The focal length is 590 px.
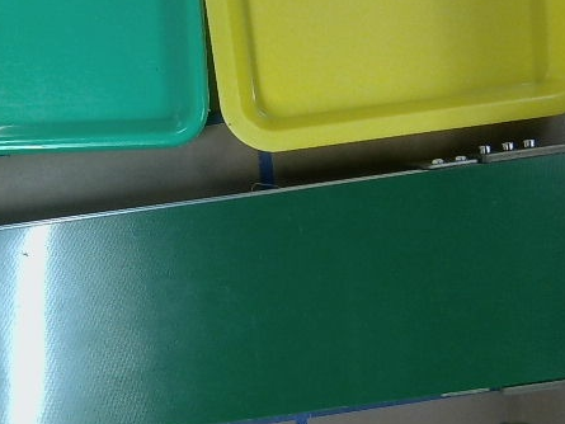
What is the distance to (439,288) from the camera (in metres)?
0.386

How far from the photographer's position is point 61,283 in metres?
0.380

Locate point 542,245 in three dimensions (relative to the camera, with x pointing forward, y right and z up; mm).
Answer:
(384, 168, -22)

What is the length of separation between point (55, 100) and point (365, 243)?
0.243m

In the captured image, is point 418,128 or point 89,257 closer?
point 89,257

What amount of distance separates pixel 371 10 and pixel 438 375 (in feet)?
0.844

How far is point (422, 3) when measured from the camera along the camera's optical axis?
0.426 m

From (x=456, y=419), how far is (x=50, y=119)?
15.33 inches

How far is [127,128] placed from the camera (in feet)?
1.376

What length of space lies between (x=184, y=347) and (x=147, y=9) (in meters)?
0.236

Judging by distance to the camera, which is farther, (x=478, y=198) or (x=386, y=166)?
(x=386, y=166)

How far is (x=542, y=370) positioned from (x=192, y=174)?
0.914ft

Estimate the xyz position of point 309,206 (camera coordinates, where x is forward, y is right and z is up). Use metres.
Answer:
(0.377, 0.017, 0.004)

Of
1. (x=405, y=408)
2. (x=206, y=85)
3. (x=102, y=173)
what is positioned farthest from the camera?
(x=405, y=408)

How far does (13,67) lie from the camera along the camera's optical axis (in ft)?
1.384

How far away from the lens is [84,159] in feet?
1.428

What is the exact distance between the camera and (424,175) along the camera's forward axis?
1.233 ft

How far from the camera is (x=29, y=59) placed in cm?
42.1

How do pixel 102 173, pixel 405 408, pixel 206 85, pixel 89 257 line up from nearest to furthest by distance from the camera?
pixel 89 257
pixel 206 85
pixel 102 173
pixel 405 408

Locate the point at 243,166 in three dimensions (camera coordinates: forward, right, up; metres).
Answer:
(0.439, -0.029, 0.033)

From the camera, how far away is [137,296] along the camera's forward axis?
38.2 centimetres

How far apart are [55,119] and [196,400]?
0.735ft

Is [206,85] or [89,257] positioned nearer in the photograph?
[89,257]
